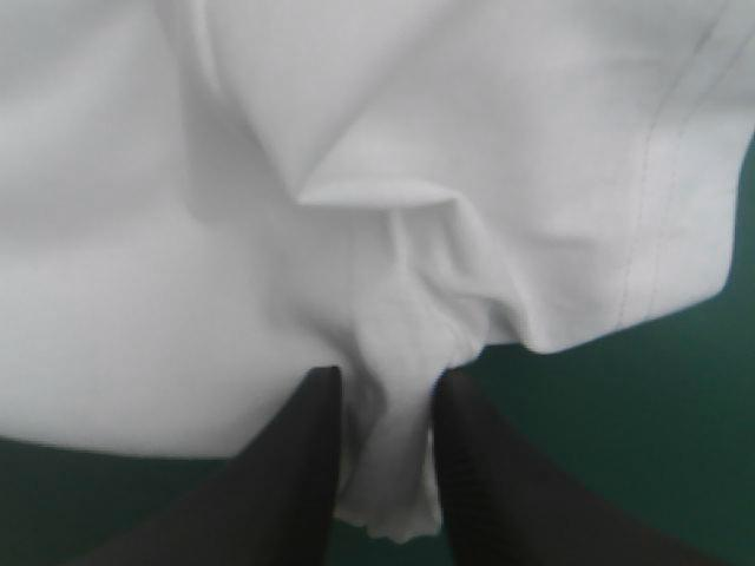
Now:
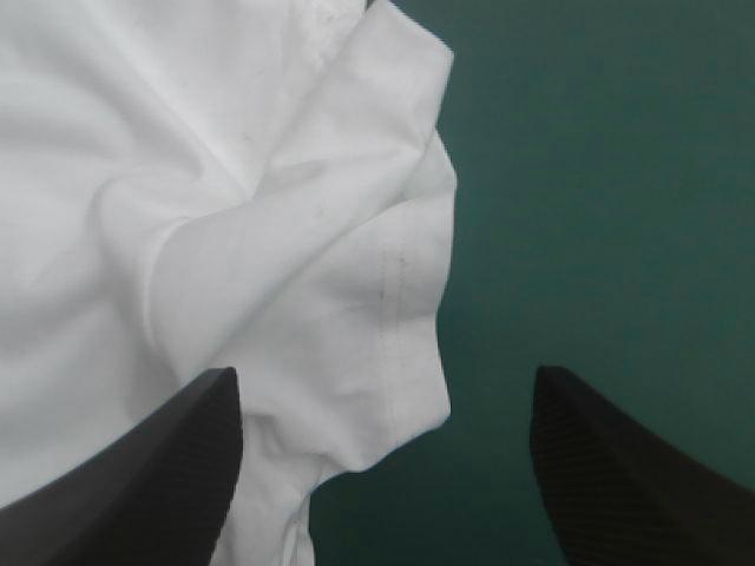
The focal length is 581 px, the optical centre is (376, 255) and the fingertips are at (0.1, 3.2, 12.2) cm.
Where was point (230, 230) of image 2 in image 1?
out of view
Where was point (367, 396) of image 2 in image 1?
[590, 248]
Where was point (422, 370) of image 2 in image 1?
[699, 215]
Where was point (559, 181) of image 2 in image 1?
out of view
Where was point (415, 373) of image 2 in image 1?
[686, 218]
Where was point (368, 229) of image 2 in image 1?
out of view
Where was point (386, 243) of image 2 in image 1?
out of view
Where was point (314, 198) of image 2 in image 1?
out of view
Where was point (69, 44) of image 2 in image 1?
out of view
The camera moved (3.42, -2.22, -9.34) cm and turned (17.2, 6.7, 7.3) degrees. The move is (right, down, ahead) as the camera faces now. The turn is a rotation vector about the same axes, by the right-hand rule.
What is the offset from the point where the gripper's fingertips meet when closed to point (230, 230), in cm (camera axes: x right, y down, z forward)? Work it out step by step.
Match in image 1: out of view, so can't triangulate
Estimated depth ≈ 18.4 cm
Right of the camera = (x - centre x) × depth / focal length = (230 - 376) × 18.4 / 581 = -4.6 cm
Down from the camera = (y - centre y) × depth / focal length = (230 - 255) × 18.4 / 581 = -0.8 cm
Offset = (right, down, depth) - fingertips = (-4.6, -0.8, 18.4) - (0.1, 3.2, 12.2) = (-4.7, -4.0, 6.2) cm
Would the fingertips close on that exact spot? no
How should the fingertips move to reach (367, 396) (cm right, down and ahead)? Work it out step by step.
Match in image 1: (590, 248)
Lens distortion: small
Without the rotation = (590, 248) rotated by (-17.2, -6.7, -7.3) degrees = (530, 400)
Disparity in x = 530 - 367 = 163 px
Pixels from centre = 530 - 376 = 154 px
Depth = (focal length × move right - pixels from centre × move ahead) / disparity = (581 × 3.42 - 154 × (-9.34)) / 163 = (1987.02 - (-1438.36)) / 163 = 3425.38 / 163 = 21.0 cm
Right of the camera = (x - centre x) × depth / focal length = (367 - 376) × 21.0 / 581 = -0.3 cm
Down from the camera = (y - centre y) × depth / focal length = (396 - 255) × 21.0 / 581 = 5.1 cm
Offset = (right, down, depth) - fingertips = (-0.3, 5.1, 21.0) - (0.1, 3.2, 12.2) = (-0.4, 1.9, 8.8) cm
Would the fingertips close on that exact spot? no
